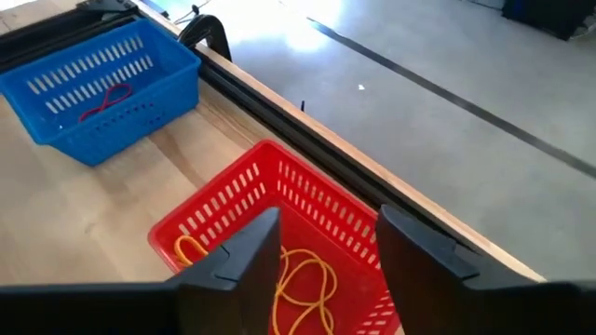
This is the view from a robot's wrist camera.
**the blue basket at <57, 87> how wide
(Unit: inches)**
6.0 inches

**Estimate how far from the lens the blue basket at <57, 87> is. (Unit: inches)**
12.1 inches

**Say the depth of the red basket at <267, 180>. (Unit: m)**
0.263 metres

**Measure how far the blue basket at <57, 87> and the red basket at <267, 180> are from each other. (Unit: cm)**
24.7 centimetres

